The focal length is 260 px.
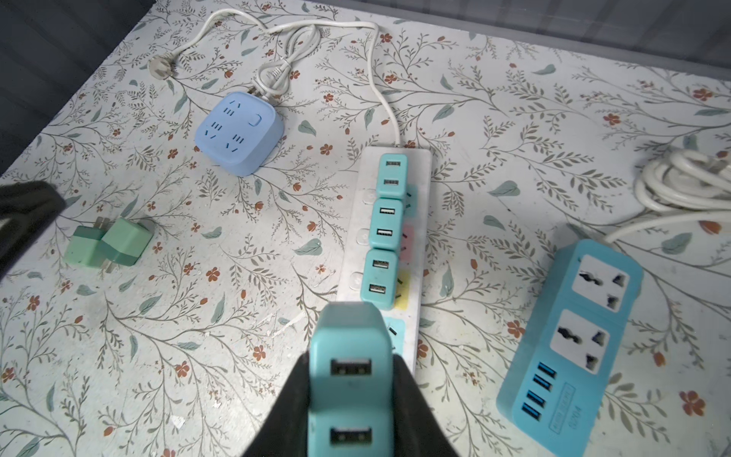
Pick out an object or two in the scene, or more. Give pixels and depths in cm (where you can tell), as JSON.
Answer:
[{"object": "free socket", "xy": [396, 331]}, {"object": "white power strip", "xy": [425, 170], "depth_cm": 27.1}, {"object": "teal plug", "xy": [348, 336], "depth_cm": 7.9}, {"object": "teal socket bar", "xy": [569, 348], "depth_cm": 20.1}]

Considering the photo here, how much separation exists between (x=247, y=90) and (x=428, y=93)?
0.894 ft

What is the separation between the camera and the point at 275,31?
0.408 meters

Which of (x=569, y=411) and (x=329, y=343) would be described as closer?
(x=329, y=343)

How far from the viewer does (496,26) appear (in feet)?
1.256

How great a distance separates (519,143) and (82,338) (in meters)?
0.562

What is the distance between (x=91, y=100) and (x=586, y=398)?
0.767 meters

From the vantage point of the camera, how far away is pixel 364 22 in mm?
386

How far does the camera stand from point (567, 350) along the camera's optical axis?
7.91 inches

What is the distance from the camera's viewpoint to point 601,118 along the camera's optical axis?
288 mm

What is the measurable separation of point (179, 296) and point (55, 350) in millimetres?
166

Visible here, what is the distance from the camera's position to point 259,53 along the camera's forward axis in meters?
0.421

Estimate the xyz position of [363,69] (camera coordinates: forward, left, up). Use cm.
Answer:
(37.2, -1.6, 20.9)

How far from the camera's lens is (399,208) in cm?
21.4

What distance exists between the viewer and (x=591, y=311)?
20.7 cm

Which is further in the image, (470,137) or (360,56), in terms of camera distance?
(360,56)

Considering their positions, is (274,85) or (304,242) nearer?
(304,242)

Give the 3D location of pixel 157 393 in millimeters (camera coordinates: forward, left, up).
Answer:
(273, 207, -170)
